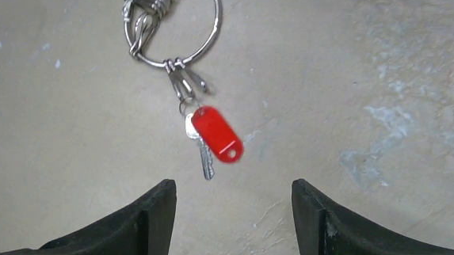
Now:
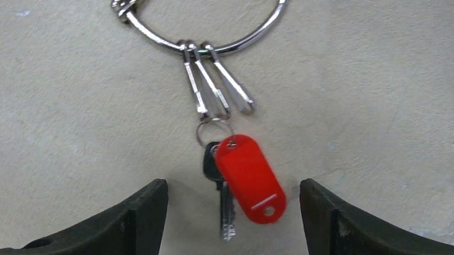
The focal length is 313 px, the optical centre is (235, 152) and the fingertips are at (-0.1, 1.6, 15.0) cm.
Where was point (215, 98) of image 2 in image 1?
[184, 87]
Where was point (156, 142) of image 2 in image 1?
[160, 122]
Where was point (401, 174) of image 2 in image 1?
[320, 112]
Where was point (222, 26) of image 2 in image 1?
[187, 48]
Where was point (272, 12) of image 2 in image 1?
[211, 33]
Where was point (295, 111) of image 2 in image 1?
[237, 86]
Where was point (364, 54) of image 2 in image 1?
[273, 41]
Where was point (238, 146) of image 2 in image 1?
[204, 113]
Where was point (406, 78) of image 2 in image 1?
[305, 48]
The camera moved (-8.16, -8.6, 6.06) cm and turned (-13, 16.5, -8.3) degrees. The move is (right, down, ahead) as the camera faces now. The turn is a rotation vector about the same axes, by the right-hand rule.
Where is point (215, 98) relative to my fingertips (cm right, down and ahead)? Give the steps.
In image 1: (184, 87)
Lens distortion: small
With the camera's turn undone = (184, 87) rotated by (13, -16.5, 8.3) degrees = (93, -19)
Parallax in x = 93 - 215 = -122 px
Pixels from centre = 93 - 235 = -142 px
Depth = (focal length * move right - pixels from centre * move ahead) / parallax = (313 * (-8.16) - (-142) * 6.06) / (-122) = (-2554.08 - (-860.52)) / (-122) = -1693.56 / (-122) = 13.9 cm
Right of the camera = (x - centre x) * depth / focal length = (215 - 235) * 13.9 / 313 = -0.9 cm
Down from the camera = (y - centre y) * depth / focal length = (98 - 152) * 13.9 / 313 = -2.4 cm
Offset = (right, down, depth) - fingertips = (-0.9, -2.4, 13.9) - (-0.1, 1.6, 15.0) = (-0.8, -4.0, -1.1) cm
Between the fingers? no
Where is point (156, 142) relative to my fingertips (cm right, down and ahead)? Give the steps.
In image 1: (160, 122)
Lens distortion: small
With the camera's turn undone = (160, 122) rotated by (13, -16.5, 8.3) degrees = (59, 18)
Parallax in y = 18 - 142 = -124 px
Pixels from centre = 18 - 152 = -134 px
Depth = (focal length * move down - pixels from centre * move ahead) / parallax = (313 * (-8.6) - (-134) * 6.06) / (-124) = (-2691.8 - (-812.04)) / (-124) = -1879.76 / (-124) = 15.2 cm
Right of the camera = (x - centre x) * depth / focal length = (156 - 235) * 15.2 / 313 = -3.8 cm
Down from the camera = (y - centre y) * depth / focal length = (142 - 152) * 15.2 / 313 = -0.5 cm
Offset = (right, down, depth) - fingertips = (-3.8, -0.5, 15.2) - (-0.1, 1.6, 15.0) = (-3.7, -2.1, 0.2) cm
Between the fingers? no
